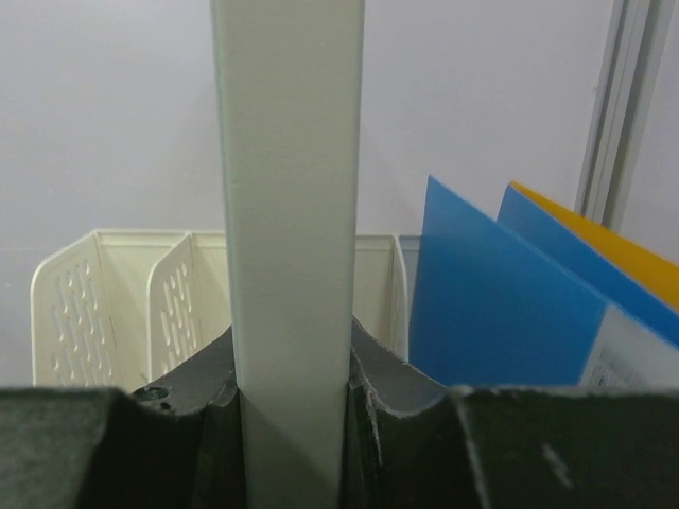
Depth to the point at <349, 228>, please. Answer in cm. 7.3 cm.
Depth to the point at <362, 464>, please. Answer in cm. 7.4 cm.
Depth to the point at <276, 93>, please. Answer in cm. 6.3 cm.
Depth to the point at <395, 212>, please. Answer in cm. 45.6 cm.
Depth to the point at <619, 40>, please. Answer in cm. 41.1 cm.
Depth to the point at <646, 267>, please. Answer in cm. 20.2 cm.
